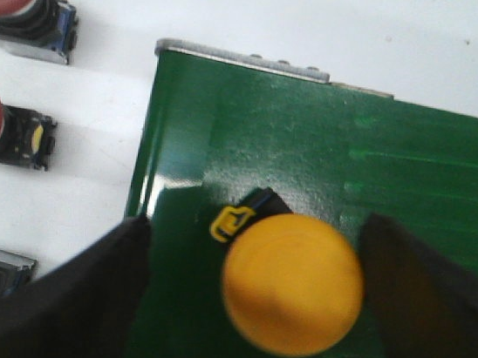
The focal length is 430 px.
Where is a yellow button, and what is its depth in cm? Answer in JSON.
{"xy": [292, 277], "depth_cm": 13.1}
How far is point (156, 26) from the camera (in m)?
0.27
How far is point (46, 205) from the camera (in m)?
0.24
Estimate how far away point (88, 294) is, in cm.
8.6
